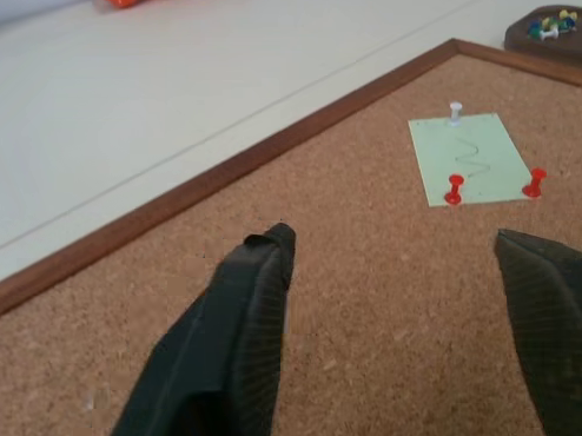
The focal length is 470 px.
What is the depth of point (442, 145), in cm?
24.0
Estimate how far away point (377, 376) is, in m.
0.145
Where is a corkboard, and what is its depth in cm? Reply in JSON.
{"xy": [404, 389], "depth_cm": 14.1}
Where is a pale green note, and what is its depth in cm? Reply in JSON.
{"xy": [477, 149], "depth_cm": 23.6}
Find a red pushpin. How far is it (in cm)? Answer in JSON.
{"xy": [454, 198], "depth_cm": 20.6}
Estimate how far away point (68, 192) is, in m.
0.256
